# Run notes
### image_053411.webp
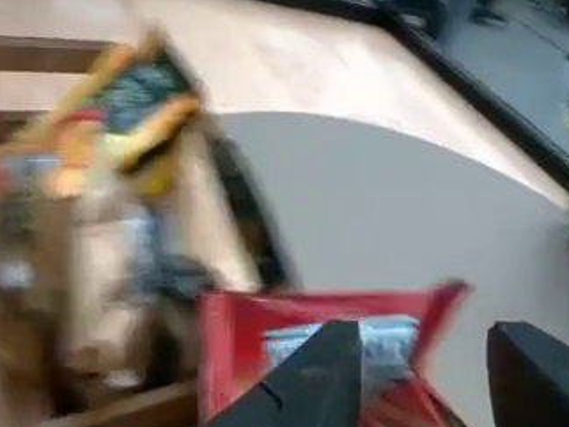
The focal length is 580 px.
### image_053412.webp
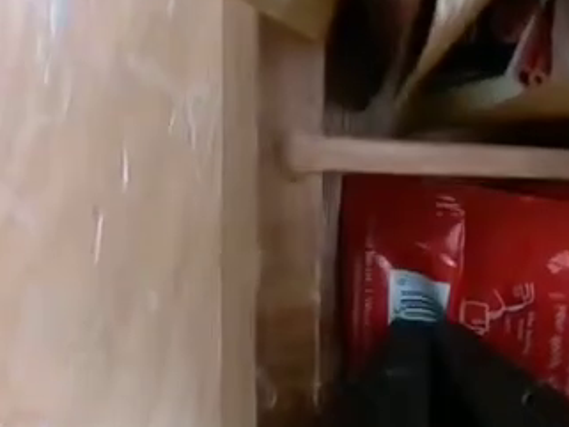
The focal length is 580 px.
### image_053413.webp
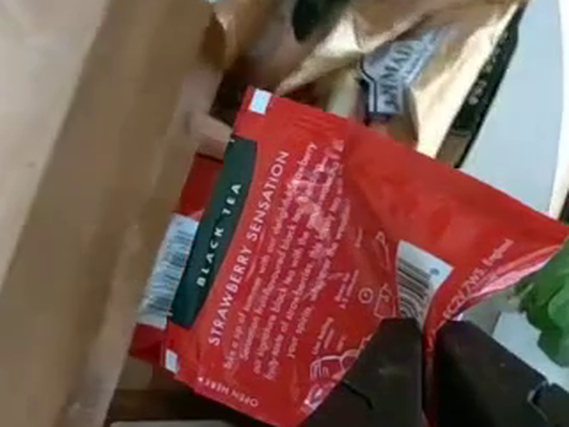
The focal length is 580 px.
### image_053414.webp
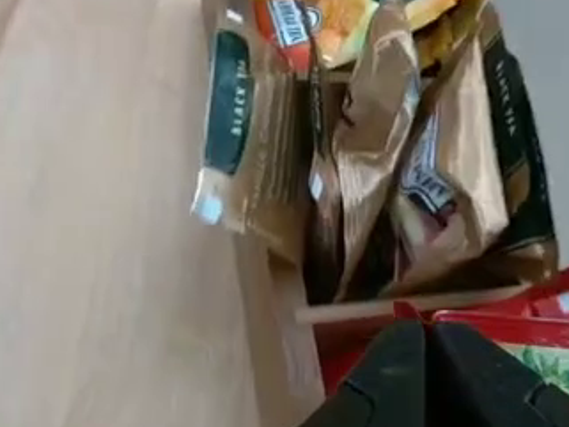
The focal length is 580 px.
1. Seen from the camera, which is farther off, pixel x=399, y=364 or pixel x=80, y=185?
pixel x=80, y=185
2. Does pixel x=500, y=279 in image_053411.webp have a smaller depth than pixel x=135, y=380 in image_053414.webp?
no
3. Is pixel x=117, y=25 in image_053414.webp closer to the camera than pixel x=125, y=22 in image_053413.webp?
no
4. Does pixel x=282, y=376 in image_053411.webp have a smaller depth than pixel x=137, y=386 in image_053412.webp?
yes
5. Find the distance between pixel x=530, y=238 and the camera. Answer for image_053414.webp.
roughly 12.8cm
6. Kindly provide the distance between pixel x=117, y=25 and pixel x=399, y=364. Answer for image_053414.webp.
roughly 20.0cm
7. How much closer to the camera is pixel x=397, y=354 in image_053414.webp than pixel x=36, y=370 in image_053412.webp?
2.6cm
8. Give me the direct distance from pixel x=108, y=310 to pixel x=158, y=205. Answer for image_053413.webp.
roughly 2.4cm
